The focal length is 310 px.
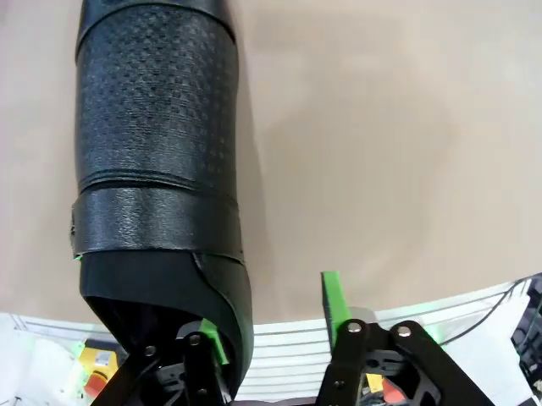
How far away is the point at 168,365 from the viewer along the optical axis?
0.095 metres

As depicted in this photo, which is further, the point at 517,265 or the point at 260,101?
the point at 517,265

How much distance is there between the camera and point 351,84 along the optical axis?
0.501 ft

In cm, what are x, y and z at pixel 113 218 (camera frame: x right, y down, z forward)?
(-5.7, 0.4, 9.9)

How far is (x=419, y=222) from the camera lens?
19.2 centimetres

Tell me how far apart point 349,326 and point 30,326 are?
693mm

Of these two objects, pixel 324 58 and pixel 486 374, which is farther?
pixel 486 374

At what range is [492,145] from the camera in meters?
0.165

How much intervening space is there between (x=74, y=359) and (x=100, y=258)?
57.4 centimetres

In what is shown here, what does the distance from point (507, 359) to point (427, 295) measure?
312 mm

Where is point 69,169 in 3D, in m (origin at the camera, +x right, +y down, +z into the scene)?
(-0.138, -0.026, 0.176)

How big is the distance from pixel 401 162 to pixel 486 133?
2.59 inches

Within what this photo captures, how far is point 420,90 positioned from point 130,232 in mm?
163

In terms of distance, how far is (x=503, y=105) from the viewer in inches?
5.97

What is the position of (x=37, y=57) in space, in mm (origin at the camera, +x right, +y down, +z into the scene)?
(-152, -97, 139)

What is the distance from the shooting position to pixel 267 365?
1.571 ft

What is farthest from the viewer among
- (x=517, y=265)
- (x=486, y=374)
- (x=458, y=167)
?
(x=486, y=374)

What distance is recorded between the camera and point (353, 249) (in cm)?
20.2

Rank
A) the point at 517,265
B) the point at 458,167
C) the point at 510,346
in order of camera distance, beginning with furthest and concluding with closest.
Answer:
the point at 510,346 > the point at 517,265 > the point at 458,167

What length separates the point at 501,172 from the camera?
0.173 meters

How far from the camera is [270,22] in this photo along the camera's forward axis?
138mm

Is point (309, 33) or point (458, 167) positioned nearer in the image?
point (309, 33)

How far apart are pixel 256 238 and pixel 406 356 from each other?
12.7cm
